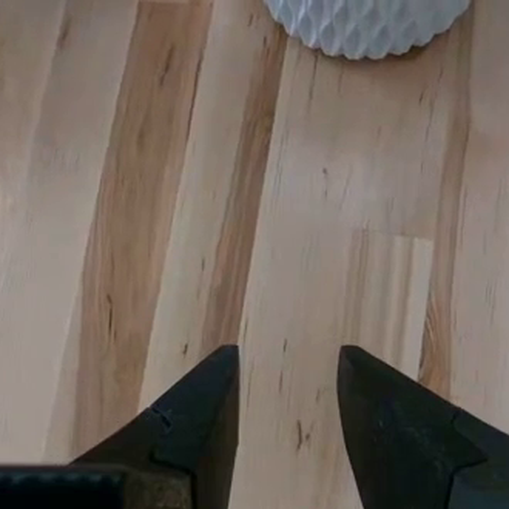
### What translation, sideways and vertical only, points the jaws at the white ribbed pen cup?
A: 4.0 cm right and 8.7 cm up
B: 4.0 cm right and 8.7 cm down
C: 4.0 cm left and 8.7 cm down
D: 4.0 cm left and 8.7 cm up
A

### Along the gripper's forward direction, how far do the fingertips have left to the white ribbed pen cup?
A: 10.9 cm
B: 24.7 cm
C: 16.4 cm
C

